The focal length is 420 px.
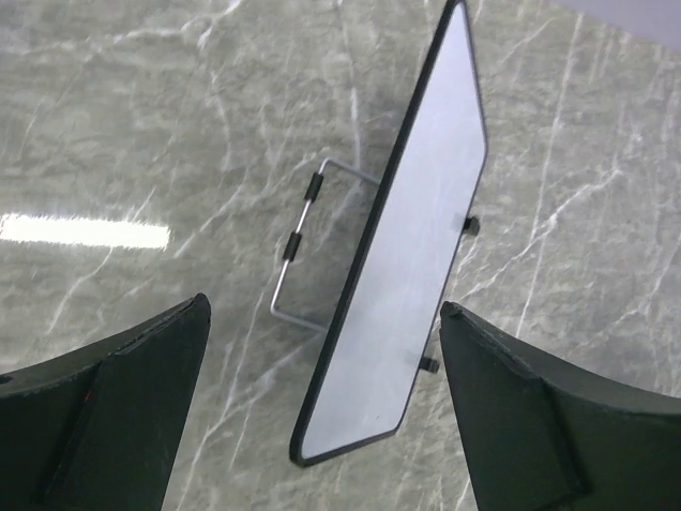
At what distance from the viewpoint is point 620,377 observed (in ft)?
1.808

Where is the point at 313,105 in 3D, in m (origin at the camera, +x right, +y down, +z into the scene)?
(-0.025, -0.138, 0.387)

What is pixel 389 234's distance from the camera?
25.3cm

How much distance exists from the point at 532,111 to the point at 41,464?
1.804 ft

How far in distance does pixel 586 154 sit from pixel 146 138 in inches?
20.11

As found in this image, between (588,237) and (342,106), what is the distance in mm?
361

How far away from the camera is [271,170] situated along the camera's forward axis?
37.0 centimetres

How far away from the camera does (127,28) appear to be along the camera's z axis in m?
0.328

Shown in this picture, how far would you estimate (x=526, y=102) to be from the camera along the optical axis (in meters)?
0.492

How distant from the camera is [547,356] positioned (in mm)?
95

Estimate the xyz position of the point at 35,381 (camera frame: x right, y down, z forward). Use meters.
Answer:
(-0.055, 0.023, 0.074)

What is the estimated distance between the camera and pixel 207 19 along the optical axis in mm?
351

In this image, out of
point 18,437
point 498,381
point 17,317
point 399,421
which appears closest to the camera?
point 18,437

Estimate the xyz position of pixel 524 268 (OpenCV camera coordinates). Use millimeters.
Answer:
(213, 15, 486)

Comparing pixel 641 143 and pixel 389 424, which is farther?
pixel 641 143

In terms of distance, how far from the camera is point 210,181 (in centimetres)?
35.0

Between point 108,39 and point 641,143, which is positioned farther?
point 641,143

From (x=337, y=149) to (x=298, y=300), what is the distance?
0.479 feet

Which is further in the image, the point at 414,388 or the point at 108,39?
the point at 414,388

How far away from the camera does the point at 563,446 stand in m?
0.066

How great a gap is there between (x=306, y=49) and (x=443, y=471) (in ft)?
1.455

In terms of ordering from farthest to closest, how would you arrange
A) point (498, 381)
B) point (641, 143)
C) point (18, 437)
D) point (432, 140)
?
point (641, 143) → point (432, 140) → point (498, 381) → point (18, 437)

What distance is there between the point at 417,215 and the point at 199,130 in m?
0.195
